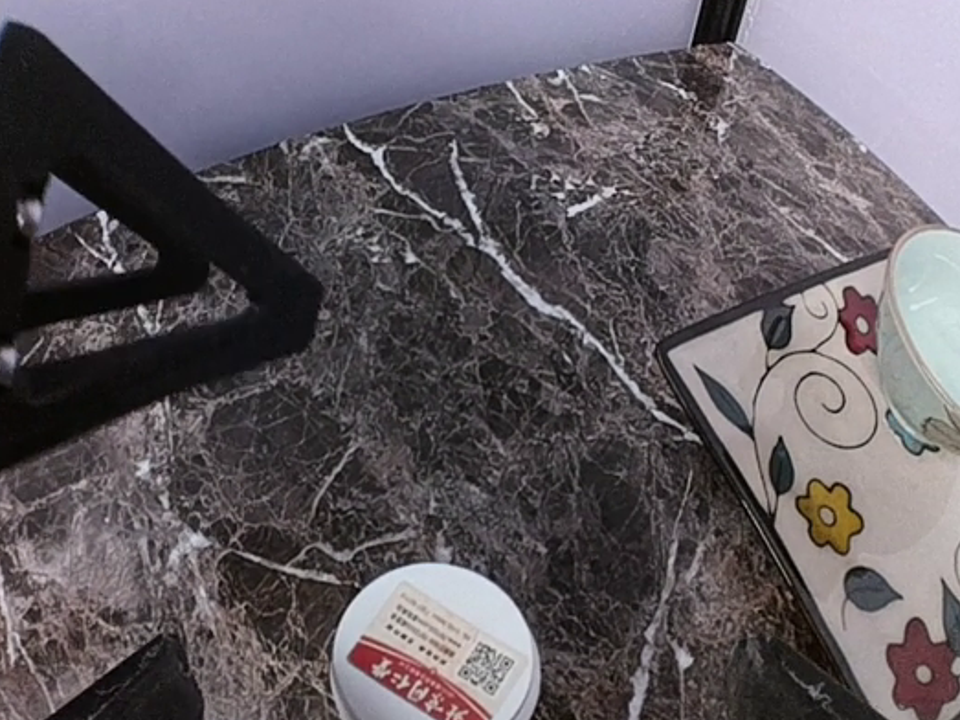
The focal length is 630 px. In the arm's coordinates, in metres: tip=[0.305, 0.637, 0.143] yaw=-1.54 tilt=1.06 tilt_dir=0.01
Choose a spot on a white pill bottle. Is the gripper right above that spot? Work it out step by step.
White pill bottle: pixel (435, 667)
Going straight down, the gripper lands at: (461, 689)
Offset right in the picture: about -0.005 m
Offset up in the picture: about 0.005 m
Picture right, in the arm's axes = (cos(yaw), sin(yaw)) = (cos(-1.54), sin(-1.54)) = (0.031, -1.000)
Picture up, in the arm's axes = (-sin(yaw), cos(yaw)) = (1.000, 0.031)
Move = offset right * picture right + offset up * picture up = -0.005 * (0.031, -1.000) + 0.005 * (1.000, 0.031) = (0.005, 0.005) m
Goal = tip + move = (0.305, 0.637) + (0.005, 0.005) = (0.310, 0.642) m
Distance to move = sqrt(0.005^2 + 0.005^2) = 0.007 m
Lined up (within 0.02 m)? 0.007 < 0.02, so yes
